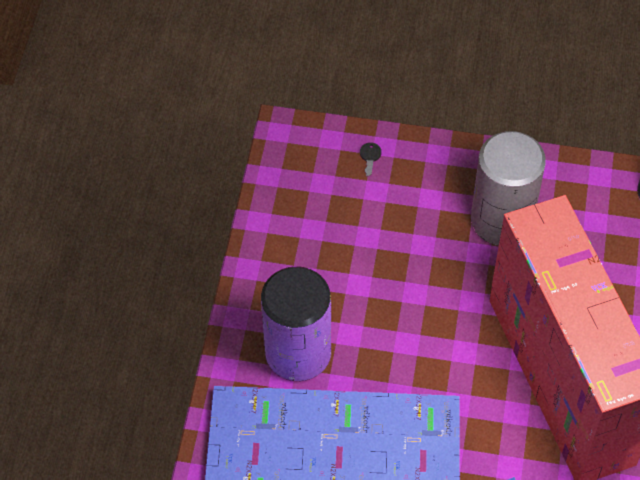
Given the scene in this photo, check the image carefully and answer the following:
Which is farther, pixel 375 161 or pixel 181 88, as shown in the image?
pixel 181 88

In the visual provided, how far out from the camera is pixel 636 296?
1616 mm

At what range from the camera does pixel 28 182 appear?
2.79m

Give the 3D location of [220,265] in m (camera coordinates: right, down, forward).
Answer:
(-0.171, 0.044, 2.701)

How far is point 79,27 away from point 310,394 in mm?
1593

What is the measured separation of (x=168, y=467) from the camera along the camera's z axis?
8.229 feet

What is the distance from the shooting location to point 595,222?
1.66m

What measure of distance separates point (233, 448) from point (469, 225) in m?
0.35

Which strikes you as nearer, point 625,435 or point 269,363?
point 625,435

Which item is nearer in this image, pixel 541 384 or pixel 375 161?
pixel 541 384

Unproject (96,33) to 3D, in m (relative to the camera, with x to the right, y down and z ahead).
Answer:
(-0.422, -0.390, 2.966)

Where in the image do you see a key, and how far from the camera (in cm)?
(370, 155), 170.6 cm

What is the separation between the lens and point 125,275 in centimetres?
269.2

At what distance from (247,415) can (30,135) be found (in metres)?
1.43

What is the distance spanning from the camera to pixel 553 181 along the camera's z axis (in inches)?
66.52

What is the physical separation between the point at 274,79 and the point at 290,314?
148.4 cm

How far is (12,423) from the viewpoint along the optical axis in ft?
8.37

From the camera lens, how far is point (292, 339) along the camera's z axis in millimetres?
1488
